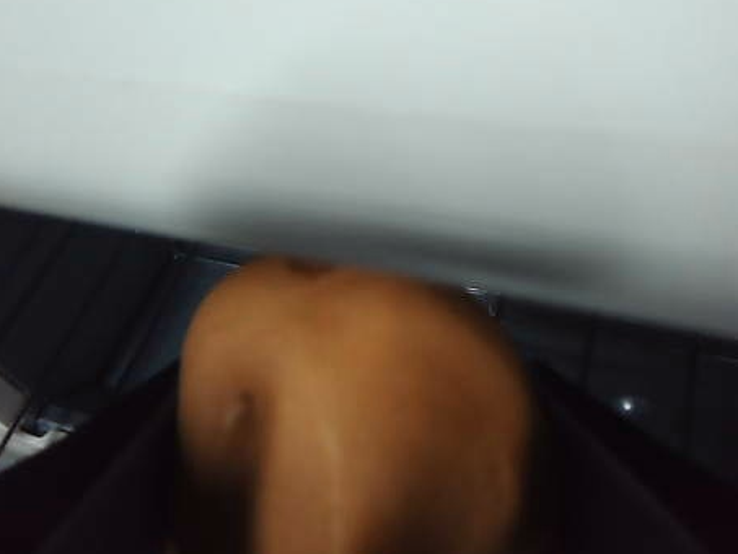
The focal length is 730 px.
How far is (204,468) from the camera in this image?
8.9cm

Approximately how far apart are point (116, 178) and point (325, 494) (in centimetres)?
3.8

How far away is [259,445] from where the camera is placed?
8.2 cm

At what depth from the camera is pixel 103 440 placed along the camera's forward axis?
0.314 feet

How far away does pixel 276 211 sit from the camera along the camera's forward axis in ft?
0.23

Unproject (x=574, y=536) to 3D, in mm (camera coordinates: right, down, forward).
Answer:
(27, 34, 99)

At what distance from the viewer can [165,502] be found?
98 mm

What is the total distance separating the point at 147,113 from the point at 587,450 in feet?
0.22

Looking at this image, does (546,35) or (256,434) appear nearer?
(546,35)

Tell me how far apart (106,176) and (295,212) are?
18mm

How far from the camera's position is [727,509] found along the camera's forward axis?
0.08 metres

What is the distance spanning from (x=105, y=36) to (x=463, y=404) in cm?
5.3

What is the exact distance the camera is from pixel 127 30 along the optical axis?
0.199ft

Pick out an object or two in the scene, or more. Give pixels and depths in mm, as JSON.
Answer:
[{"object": "potato", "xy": [354, 440], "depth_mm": 77}]

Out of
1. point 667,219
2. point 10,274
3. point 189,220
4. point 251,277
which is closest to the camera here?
point 667,219

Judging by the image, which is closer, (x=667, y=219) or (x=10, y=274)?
(x=667, y=219)

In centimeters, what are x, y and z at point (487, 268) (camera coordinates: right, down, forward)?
(0.9, -0.1, 5.6)

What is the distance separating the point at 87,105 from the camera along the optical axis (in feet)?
0.21
